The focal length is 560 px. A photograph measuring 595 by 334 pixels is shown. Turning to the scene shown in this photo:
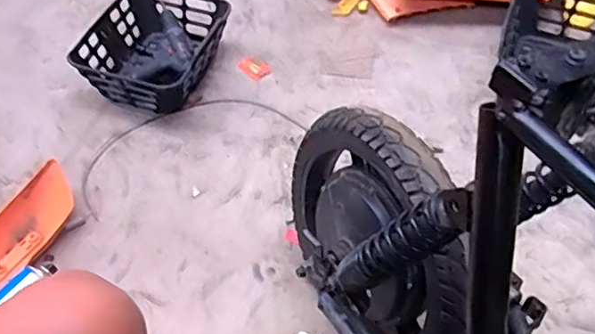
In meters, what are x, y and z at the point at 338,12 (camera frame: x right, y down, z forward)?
(0.107, -0.420, 1.632)

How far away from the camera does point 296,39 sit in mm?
1561

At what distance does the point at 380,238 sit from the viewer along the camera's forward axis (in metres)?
0.58

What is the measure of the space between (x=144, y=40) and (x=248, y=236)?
67.3 cm

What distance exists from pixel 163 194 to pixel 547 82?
2.934 ft

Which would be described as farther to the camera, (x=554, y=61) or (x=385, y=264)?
(x=385, y=264)

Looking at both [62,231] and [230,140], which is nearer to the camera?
[62,231]

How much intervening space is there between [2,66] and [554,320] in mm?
1330

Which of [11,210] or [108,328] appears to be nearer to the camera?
[108,328]

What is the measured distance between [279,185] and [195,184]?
176 millimetres

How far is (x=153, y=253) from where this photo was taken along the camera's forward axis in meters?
1.06

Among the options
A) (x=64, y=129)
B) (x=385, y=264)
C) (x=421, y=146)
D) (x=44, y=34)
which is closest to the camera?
(x=385, y=264)

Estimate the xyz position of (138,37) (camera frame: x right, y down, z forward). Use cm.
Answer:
(-41.1, -32.5, 148.0)

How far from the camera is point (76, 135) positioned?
1.26 meters

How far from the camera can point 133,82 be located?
50.83 inches

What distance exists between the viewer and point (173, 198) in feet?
3.77

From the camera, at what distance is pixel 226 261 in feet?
3.46

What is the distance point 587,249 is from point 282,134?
2.206 ft

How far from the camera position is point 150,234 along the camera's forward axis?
109.0cm

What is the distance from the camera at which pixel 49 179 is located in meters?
1.11

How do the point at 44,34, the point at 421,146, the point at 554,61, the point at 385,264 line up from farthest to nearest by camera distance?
the point at 44,34, the point at 421,146, the point at 385,264, the point at 554,61

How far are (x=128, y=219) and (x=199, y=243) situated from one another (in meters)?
0.16

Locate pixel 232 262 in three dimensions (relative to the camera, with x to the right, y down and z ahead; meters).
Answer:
(-0.124, 0.182, 1.052)
